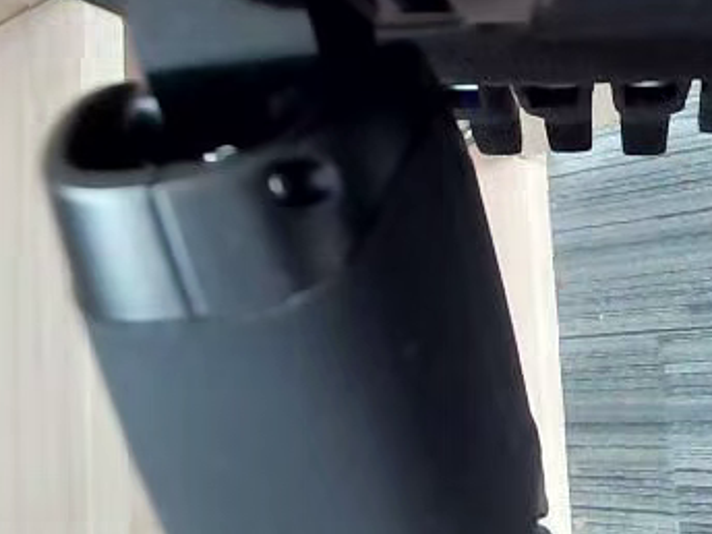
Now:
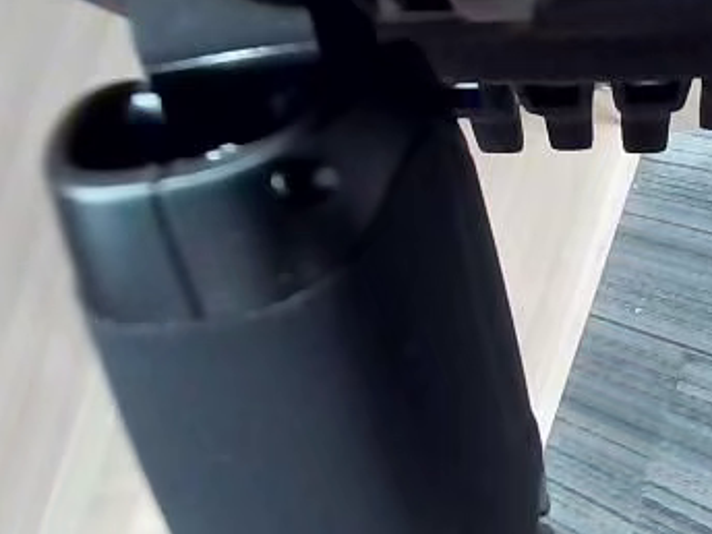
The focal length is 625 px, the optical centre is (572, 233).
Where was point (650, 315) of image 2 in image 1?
[615, 316]
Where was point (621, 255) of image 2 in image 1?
[566, 272]
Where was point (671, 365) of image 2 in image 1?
[651, 353]
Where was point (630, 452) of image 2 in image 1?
[647, 449]
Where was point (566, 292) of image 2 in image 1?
[530, 327]
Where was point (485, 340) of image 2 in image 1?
on the gripper
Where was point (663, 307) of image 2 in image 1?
[623, 304]
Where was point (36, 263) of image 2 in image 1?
out of view
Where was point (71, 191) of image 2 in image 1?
on the gripper
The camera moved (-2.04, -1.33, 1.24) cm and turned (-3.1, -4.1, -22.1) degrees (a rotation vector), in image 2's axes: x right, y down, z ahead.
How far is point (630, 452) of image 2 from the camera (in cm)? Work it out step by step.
In image 1: (647, 449)
Lens distortion: small
Without the rotation = (647, 449) rotated by (3.1, 4.1, 22.1) degrees = (610, 434)
Shift in x = 610 − 630 = -20 px
Pixels from centre = 610 − 572 = 38 px
Depth = (focal length × move right − pixels from centre × move ahead) ÷ shift = (625 × (-2.04) − 38 × 1.24) ÷ (-20) = (-1275 − 47.12) ÷ (-20) = -1322.12 ÷ (-20) = 66.1 cm
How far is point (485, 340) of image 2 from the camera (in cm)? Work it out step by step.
In image 1: it moves with the camera, so can't triangulate
Depth ≈ 6.9 cm
